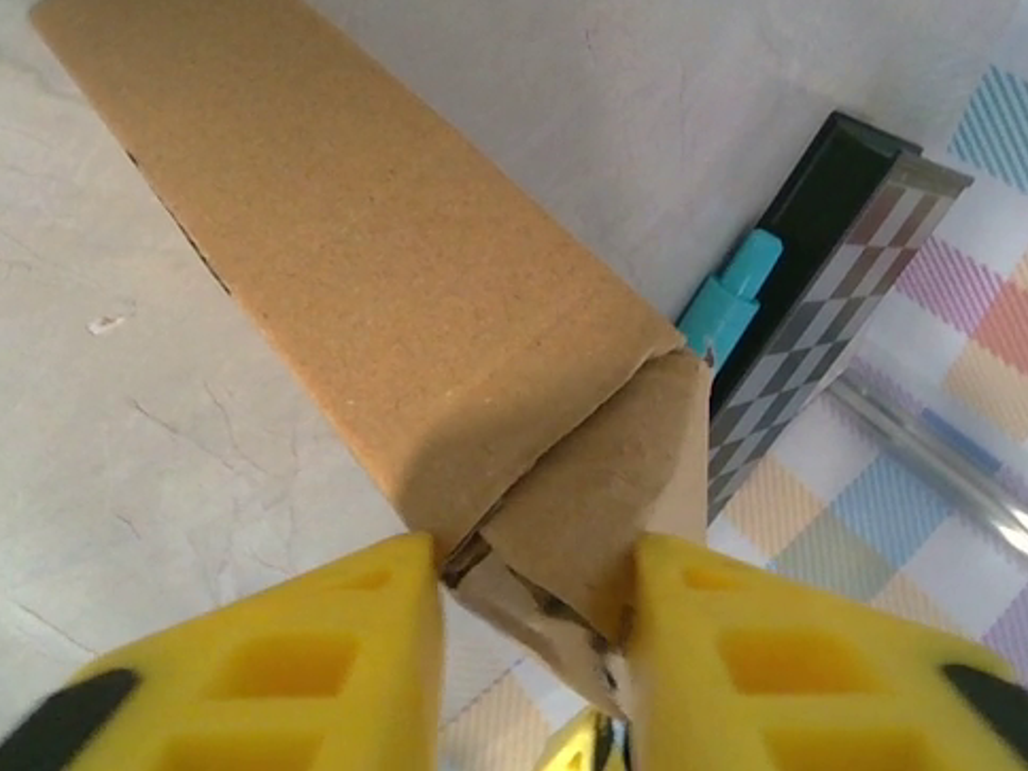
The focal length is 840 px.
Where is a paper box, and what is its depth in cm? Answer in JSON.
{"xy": [512, 396], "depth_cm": 9.6}
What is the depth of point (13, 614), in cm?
25.8
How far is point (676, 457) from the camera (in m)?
0.095
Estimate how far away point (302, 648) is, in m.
0.071
